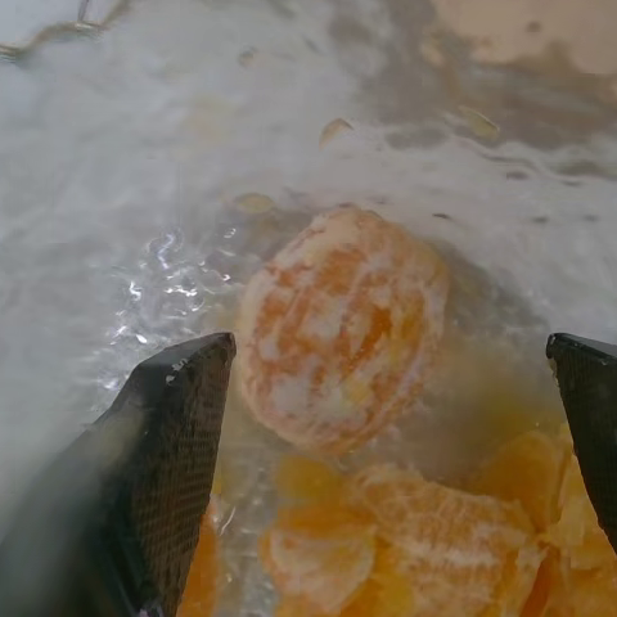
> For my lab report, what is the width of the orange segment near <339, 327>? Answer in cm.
Looks like 4 cm.
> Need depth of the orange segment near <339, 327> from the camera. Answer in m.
Depth: 0.10 m.
